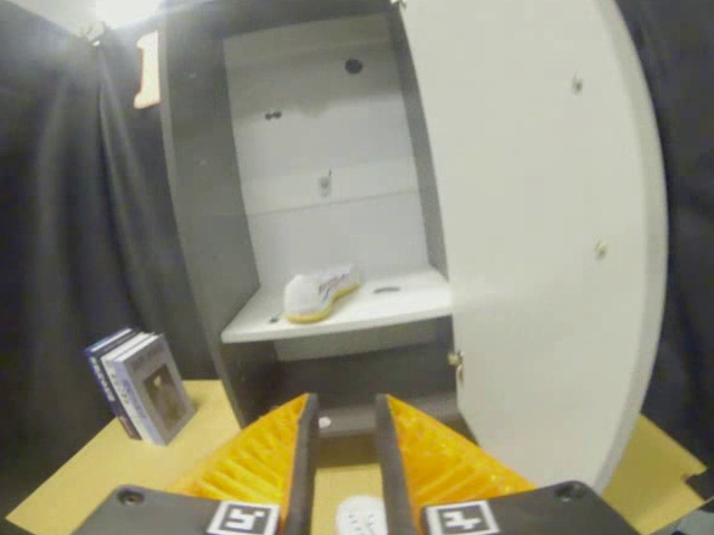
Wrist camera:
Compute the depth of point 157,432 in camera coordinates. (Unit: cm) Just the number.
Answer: 28.9
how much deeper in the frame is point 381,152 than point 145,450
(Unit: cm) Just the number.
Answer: 8.7
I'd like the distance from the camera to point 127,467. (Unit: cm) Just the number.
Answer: 26.0
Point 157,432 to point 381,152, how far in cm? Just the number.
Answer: 36.5
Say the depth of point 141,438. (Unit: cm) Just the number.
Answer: 29.8
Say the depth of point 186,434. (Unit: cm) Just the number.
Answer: 31.1
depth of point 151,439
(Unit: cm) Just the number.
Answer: 29.4
